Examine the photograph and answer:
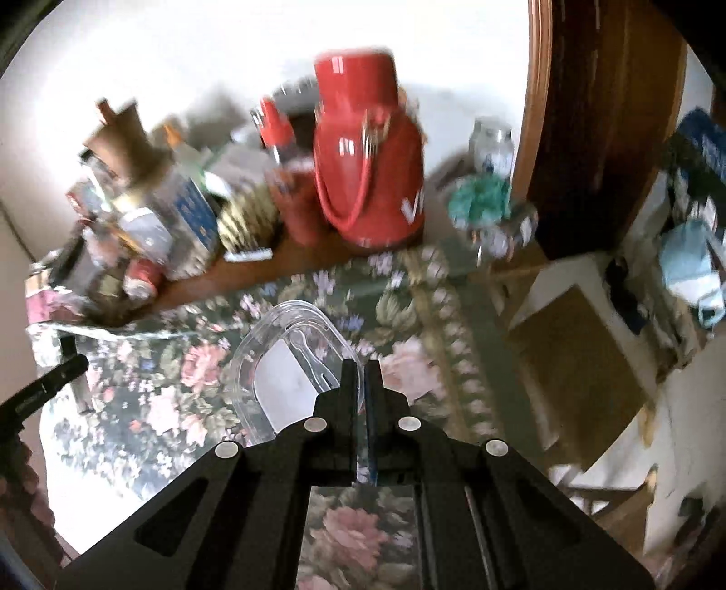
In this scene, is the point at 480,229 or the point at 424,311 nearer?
the point at 424,311

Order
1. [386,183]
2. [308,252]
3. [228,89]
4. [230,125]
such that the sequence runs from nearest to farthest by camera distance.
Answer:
[386,183]
[308,252]
[228,89]
[230,125]

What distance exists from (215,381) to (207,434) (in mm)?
59

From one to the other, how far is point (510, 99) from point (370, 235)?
56.1 cm

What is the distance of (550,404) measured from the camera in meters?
0.415

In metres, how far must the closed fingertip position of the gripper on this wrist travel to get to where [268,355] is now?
0.053

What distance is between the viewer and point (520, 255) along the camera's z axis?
0.599 m

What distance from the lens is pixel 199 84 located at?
14.19 inches

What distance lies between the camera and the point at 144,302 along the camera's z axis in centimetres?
33.7

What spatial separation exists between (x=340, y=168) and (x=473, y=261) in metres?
0.174

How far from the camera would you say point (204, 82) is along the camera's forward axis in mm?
363

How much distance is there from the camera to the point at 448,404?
0.216 metres

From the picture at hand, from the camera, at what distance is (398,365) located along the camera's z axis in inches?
9.58

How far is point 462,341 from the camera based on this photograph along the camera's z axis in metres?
0.244

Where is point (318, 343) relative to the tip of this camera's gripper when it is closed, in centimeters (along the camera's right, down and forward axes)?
(-1.9, -1.5, 0.8)

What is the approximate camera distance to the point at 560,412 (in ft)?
1.312

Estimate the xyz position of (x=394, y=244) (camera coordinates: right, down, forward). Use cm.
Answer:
(4.5, -6.2, 30.8)

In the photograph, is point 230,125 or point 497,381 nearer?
point 497,381

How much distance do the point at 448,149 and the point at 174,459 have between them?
77.8cm

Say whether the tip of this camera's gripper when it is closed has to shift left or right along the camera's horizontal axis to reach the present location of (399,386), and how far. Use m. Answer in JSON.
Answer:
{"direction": "right", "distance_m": 0.038}

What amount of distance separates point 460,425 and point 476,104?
0.645m

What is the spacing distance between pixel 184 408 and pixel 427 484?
295 millimetres

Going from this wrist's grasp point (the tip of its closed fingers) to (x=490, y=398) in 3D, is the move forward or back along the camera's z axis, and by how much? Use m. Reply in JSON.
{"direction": "forward", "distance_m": 0.081}

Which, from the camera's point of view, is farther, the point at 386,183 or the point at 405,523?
the point at 386,183

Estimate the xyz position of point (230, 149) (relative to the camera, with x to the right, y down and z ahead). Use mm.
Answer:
(-202, -246, 375)

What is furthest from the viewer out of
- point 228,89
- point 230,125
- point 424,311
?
point 230,125

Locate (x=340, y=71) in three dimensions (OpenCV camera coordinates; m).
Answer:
(-0.012, -0.189, 0.174)
